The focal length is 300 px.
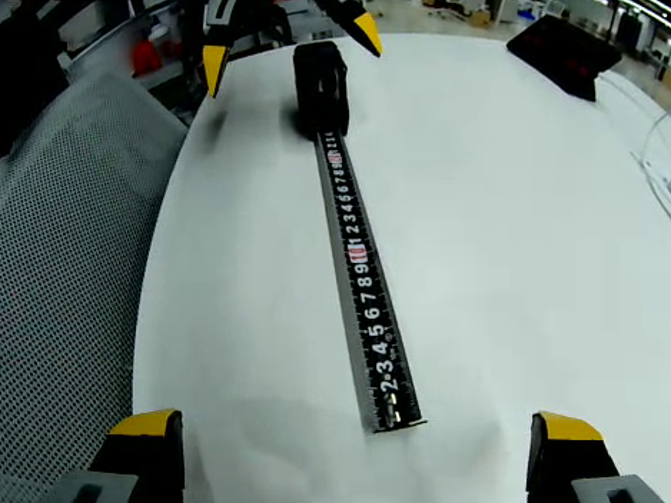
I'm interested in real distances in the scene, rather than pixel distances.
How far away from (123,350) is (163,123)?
283mm

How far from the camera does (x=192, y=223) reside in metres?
0.225

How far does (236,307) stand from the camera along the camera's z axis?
178mm

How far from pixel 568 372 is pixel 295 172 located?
24.4 cm

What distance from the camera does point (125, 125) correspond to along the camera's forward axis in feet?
0.858

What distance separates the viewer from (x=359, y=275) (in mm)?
171

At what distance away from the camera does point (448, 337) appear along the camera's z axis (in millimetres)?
153

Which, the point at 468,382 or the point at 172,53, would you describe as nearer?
the point at 468,382

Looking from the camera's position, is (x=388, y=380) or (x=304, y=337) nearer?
(x=388, y=380)

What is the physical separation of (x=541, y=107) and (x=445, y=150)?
189 mm

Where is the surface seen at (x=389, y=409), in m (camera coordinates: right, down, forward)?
(0.025, 0.074, 0.126)

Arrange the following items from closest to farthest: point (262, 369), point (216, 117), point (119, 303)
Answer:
point (262, 369), point (119, 303), point (216, 117)

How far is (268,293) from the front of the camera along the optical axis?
0.182 meters

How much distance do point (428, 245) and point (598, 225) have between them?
15.9 cm

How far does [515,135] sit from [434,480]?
0.300 metres

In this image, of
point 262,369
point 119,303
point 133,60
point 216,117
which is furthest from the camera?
point 133,60

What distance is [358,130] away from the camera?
0.266 meters

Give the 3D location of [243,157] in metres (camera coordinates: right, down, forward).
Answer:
(-0.085, -0.087, 0.263)

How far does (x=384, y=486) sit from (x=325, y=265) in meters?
0.132

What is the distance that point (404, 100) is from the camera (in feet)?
0.960

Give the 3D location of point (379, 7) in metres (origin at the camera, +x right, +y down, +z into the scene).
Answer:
(0.537, -3.400, 3.163)

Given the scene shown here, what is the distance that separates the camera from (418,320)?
0.529 feet
